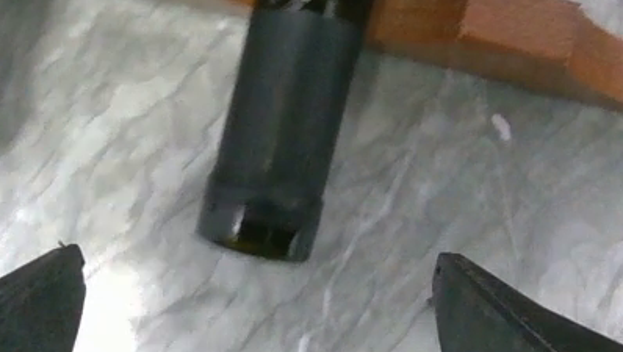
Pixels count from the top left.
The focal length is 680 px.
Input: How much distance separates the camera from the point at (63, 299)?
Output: 0.131 meters
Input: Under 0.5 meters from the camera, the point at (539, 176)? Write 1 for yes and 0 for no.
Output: 1
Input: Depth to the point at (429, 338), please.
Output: 0.197 meters
